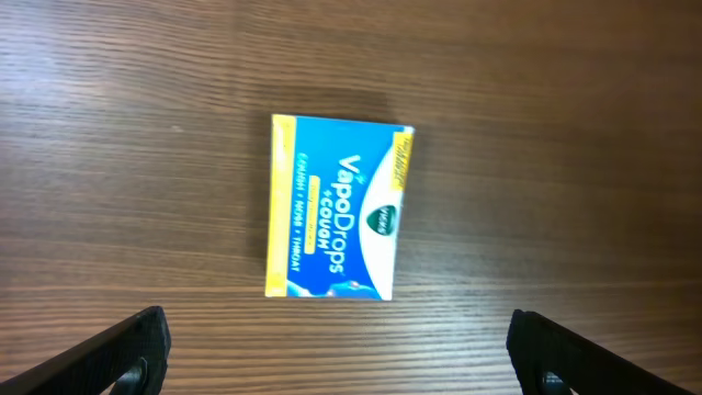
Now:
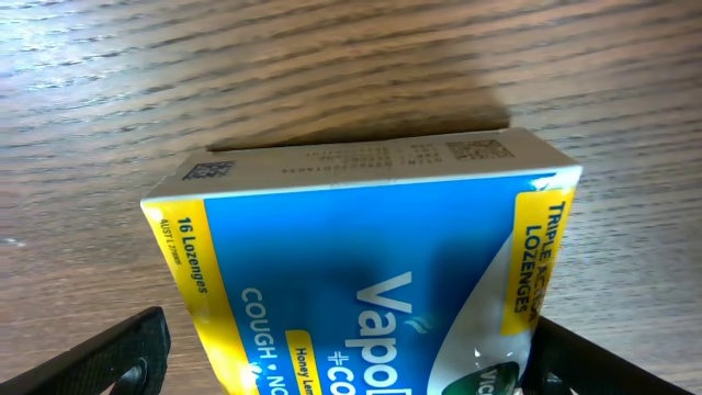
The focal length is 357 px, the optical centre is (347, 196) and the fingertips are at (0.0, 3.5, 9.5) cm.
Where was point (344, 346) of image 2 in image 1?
[331, 186]
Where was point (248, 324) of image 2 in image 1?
[297, 170]
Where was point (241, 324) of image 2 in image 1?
[294, 170]
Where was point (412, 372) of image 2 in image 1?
[355, 205]
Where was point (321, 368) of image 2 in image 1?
[320, 198]
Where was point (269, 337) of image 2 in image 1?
[303, 178]
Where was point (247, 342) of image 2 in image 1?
[294, 180]
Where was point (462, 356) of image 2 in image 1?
[374, 198]
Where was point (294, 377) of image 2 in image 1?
[307, 202]
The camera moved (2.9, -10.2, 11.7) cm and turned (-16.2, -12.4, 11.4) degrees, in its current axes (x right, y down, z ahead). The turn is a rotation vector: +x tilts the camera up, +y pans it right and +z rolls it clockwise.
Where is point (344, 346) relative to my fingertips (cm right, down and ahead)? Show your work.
In image 1: (331, 186)
Lens distortion: small
Corrected for the turn = (331, 186) rotated by (16.2, 12.4, -11.4) degrees = (398, 76)
Disparity in y = 76 − 346 = -270 px
Pixels from centre = 76 − 196 = -120 px
Depth = (focal length × move down − pixels from centre × move ahead) / disparity = (357 × (-10.2) − (-120) × 11.7) / (-270) = (-3641.4 − (-1404)) / (-270) = -2237.4 / (-270) = 8.3 cm
Right of the camera = (x − centre x) × depth / focal length = (344 − 347) × 8.3 / 357 = -0.1 cm
Down from the camera = (y − centre y) × depth / focal length = (346 − 196) × 8.3 / 357 = 3.5 cm
Offset = (right, down, depth) − fingertips = (-0.1, 3.5, 8.3) − (0.0, 3.5, 9.5) = (-0.1, 0.0, -1.2) cm
If I closed now, would that point be between the fingertips? yes
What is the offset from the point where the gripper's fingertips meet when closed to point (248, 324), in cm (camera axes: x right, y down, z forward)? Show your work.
In image 1: (297, 170)
Lens distortion: small
Corrected for the turn = (297, 170) rotated by (16.2, 12.4, -11.4) degrees = (359, 68)
Disparity in y = 68 − 324 = -256 px
Pixels from centre = 68 − 196 = -128 px
Depth = (focal length × move down − pixels from centre × move ahead) / disparity = (357 × (-10.2) − (-128) × 11.7) / (-256) = (-3641.4 − (-1497.6)) / (-256) = -2143.8 / (-256) = 8.4 cm
Right of the camera = (x − centre x) × depth / focal length = (248 − 347) × 8.4 / 357 = -2.3 cm
Down from the camera = (y − centre y) × depth / focal length = (324 − 196) × 8.4 / 357 = 3.0 cm
Offset = (right, down, depth) − fingertips = (-2.3, 3.0, 8.4) − (0.0, 3.5, 9.5) = (-2.3, -0.5, -1.1) cm
If I closed now, would that point be between the fingertips? maybe
